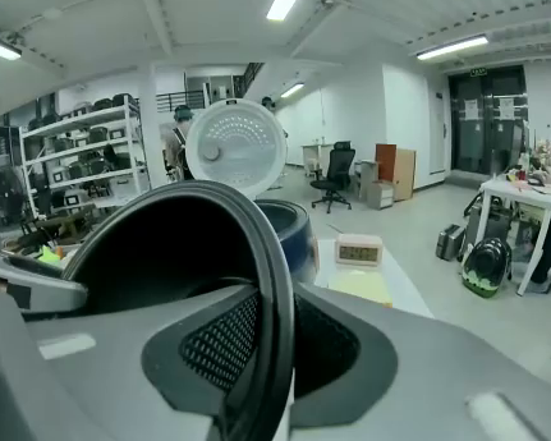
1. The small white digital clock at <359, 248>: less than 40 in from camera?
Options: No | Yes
Yes
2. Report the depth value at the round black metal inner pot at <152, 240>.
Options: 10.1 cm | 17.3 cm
17.3 cm
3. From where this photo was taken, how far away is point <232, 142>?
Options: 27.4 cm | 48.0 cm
48.0 cm
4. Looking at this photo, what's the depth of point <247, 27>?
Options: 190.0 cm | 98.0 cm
190.0 cm
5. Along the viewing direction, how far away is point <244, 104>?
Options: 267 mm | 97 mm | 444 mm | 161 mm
444 mm
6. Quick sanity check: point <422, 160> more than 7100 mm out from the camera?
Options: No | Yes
No
